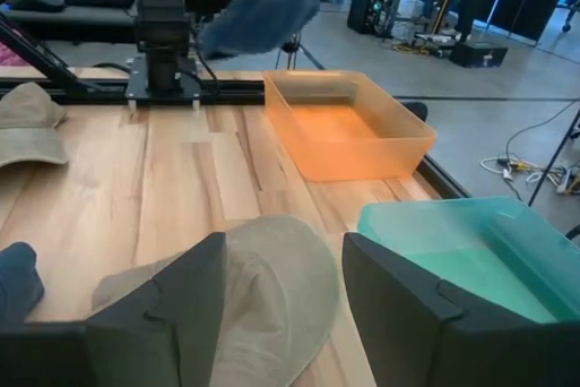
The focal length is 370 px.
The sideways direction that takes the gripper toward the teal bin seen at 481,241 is right.
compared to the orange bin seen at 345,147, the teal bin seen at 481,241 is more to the right in this shot.
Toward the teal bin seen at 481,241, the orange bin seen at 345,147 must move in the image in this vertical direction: down.
